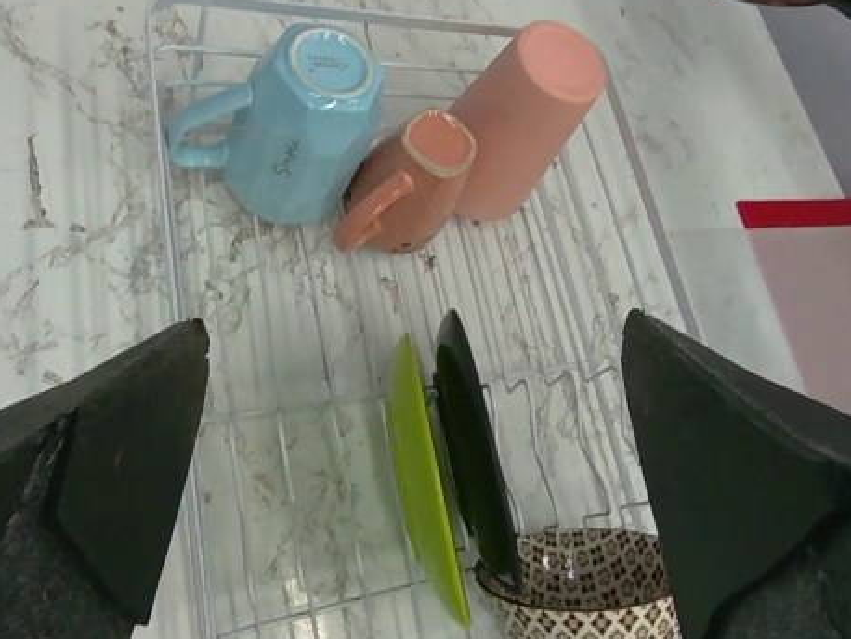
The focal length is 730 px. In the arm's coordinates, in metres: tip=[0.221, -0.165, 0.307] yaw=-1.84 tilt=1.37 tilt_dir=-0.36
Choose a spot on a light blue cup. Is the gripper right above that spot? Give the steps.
Light blue cup: pixel (305, 112)
Where the gripper would land: (194, 510)
Offset right in the image: about 0.013 m
Offset up in the image: about 0.182 m
Image right, in the arm's axes = (cos(yaw), sin(yaw)) = (cos(-1.84), sin(-1.84)) = (-0.266, -0.964)
Image up, in the arm's axes = (-sin(yaw), cos(yaw)) = (0.964, -0.266)
Move = offset right * image right + offset up * image up = 0.013 * (-0.266, -0.964) + 0.182 * (0.964, -0.266) = (0.172, -0.061) m
Target = tip + move = (0.221, -0.165) + (0.172, -0.061) = (0.393, -0.226) m
Length of the move = sqrt(0.172^2 + (-0.061)^2) = 0.182 m
Lined up (within 0.02 m)? 0.182 >= 0.02, so no
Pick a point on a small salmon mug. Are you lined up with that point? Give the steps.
Small salmon mug: pixel (404, 192)
Where the gripper would land: (194, 510)
Offset right in the image: about 0.081 m
Offset up in the image: about 0.168 m
Image right, in the arm's axes = (cos(yaw), sin(yaw)) = (cos(-1.84), sin(-1.84)) = (-0.266, -0.964)
Image up, in the arm's axes = (-sin(yaw), cos(yaw)) = (0.964, -0.266)
Move = offset right * image right + offset up * image up = 0.081 * (-0.266, -0.964) + 0.168 * (0.964, -0.266) = (0.140, -0.123) m
Target = tip + move = (0.221, -0.165) + (0.140, -0.123) = (0.361, -0.288) m
Length of the move = sqrt(0.140^2 + (-0.123)^2) = 0.186 m
Lined up (within 0.02 m)? 0.186 >= 0.02, so no
